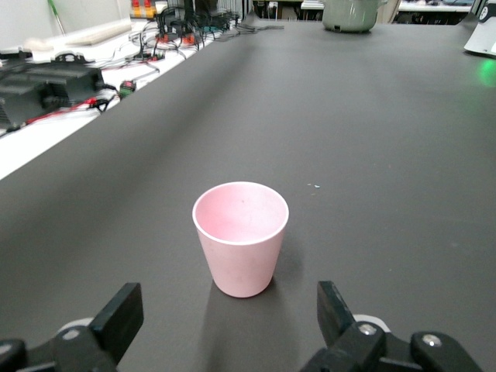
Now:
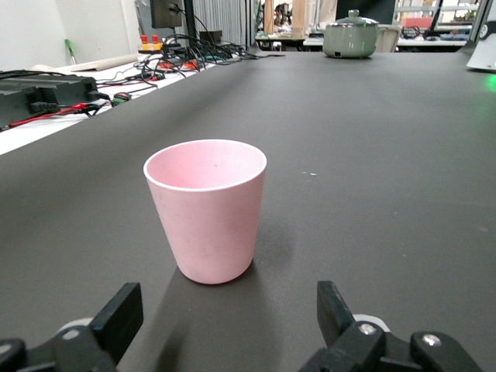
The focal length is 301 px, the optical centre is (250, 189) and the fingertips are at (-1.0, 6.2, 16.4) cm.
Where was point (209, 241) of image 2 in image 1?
[245, 273]
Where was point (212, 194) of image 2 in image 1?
[251, 247]
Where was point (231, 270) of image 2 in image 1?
[257, 287]
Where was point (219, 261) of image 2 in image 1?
[250, 284]
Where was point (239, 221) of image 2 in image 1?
[268, 258]
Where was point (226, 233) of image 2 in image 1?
[257, 268]
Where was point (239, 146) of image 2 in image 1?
[263, 191]
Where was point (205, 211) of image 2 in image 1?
[245, 257]
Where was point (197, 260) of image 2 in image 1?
[233, 283]
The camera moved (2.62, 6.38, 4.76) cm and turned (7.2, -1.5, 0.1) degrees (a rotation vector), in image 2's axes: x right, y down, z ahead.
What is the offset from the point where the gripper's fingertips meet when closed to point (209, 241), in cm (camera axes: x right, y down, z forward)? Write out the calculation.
Match in image 1: (245, 273)
Lens distortion: small
With the camera's turn undone = (245, 273) rotated by (-7.2, 1.5, -0.1) degrees = (253, 315)
Shift in y = 315 - 241 = 74 px
Pixels from centre = 315 - 189 = 126 px
Depth = (focal length * move down - pixels from centre * move ahead) / shift = (301 * 6.38 - 126 * 4.76) / 74 = (1920.38 - 599.76) / 74 = 1320.62 / 74 = 17.8 cm
Right of the camera = (x - centre x) * depth / focal length = (209 - 250) * 17.8 / 301 = -2.4 cm
Down from the camera = (y - centre y) * depth / focal length = (241 - 189) * 17.8 / 301 = 3.1 cm
Offset = (right, down, depth) - fingertips = (-2.4, 3.1, 17.8) - (-1.0, 6.2, 16.4) = (-1.4, -3.1, 1.4) cm
Is that point where the fingertips would close? no
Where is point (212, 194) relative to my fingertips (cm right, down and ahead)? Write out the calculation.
Match in image 1: (251, 247)
Lens distortion: small
With the camera's turn undone = (251, 247) rotated by (-7.2, 1.5, -0.1) degrees = (259, 287)
Shift in y = 287 - 194 = 93 px
Pixels from centre = 287 - 189 = 98 px
Depth = (focal length * move down - pixels from centre * move ahead) / shift = (301 * 6.38 - 98 * 4.76) / 93 = (1920.38 - 466.48) / 93 = 1453.9 / 93 = 15.6 cm
Right of the camera = (x - centre x) * depth / focal length = (212 - 250) * 15.6 / 301 = -2.0 cm
Down from the camera = (y - centre y) * depth / focal length = (194 - 189) * 15.6 / 301 = 0.3 cm
Offset = (right, down, depth) - fingertips = (-2.0, 0.3, 15.6) - (-1.0, 6.2, 16.4) = (-1.0, -5.9, -0.8) cm
Is that point where the fingertips would close? no
